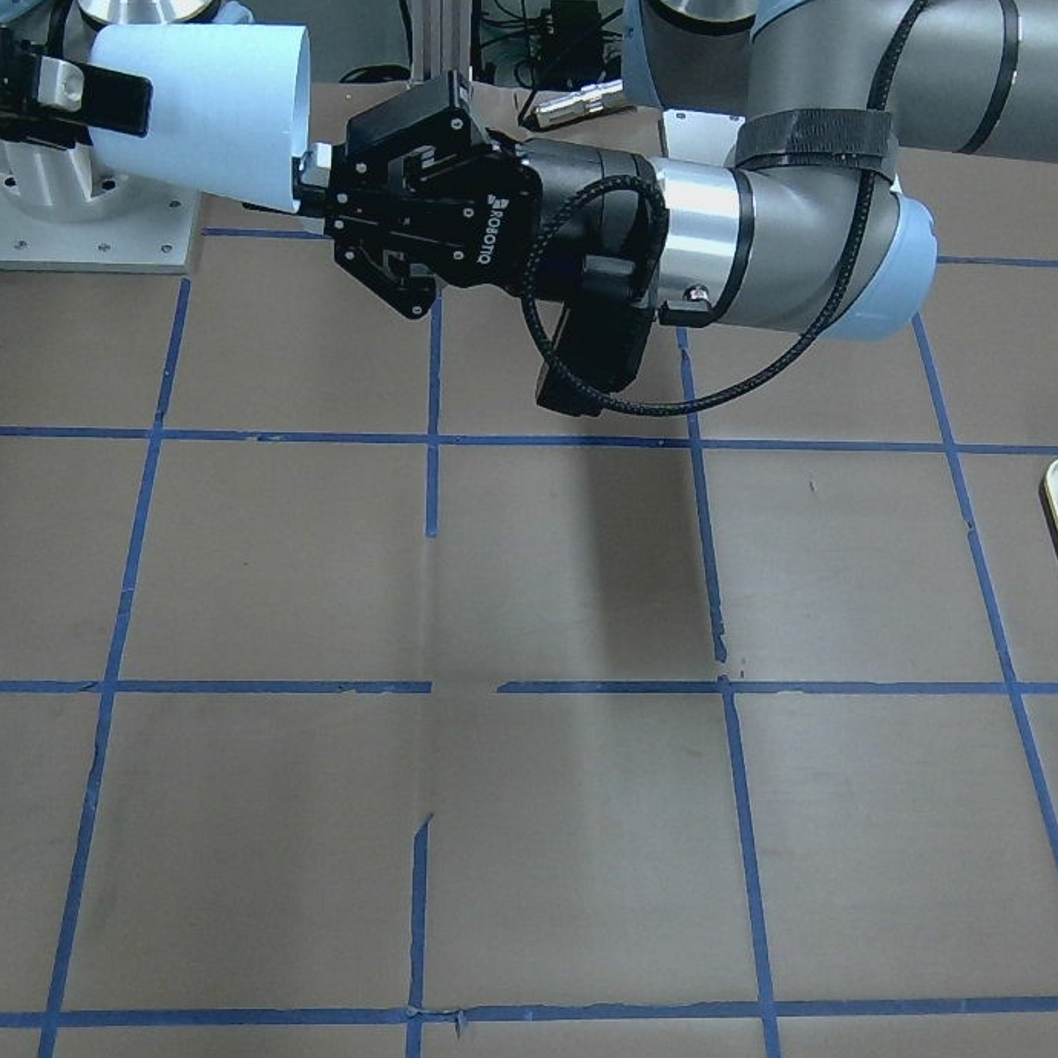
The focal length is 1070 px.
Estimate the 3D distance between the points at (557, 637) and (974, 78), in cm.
50.9
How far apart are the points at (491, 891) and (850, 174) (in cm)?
53.7
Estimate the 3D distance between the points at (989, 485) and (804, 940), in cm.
45.3
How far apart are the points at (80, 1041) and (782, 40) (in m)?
0.742
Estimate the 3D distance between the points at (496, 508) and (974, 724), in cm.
43.2
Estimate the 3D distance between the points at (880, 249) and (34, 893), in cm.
69.8
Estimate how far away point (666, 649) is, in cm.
87.3
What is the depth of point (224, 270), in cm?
104.9
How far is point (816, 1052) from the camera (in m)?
0.735
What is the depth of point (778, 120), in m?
0.520
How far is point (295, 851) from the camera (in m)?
0.782
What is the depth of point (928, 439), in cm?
99.4
